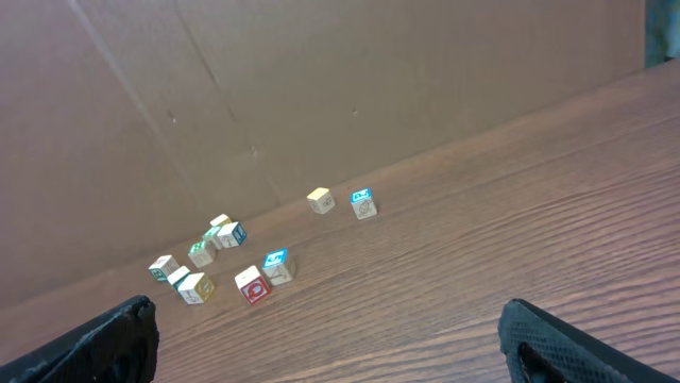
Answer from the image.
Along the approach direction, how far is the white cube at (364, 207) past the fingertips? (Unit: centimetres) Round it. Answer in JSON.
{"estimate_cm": 36}
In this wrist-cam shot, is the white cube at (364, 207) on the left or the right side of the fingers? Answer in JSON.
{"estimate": "right"}
